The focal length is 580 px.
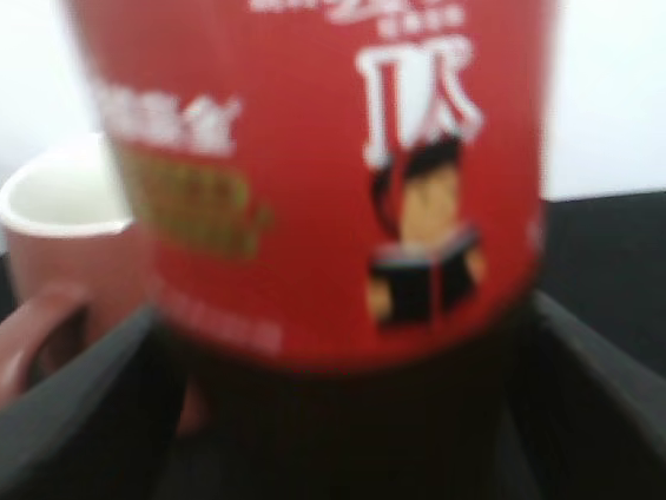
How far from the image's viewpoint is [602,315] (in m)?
0.28

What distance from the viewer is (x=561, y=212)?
365mm

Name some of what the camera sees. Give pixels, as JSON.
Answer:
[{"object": "cola", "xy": [328, 158]}]

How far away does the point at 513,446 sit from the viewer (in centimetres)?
22.7

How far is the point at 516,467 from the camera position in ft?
0.72

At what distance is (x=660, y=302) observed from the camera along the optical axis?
28.5 cm

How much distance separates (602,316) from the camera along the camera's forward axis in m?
0.28

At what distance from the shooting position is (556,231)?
0.35 meters

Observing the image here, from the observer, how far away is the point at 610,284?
0.30 m
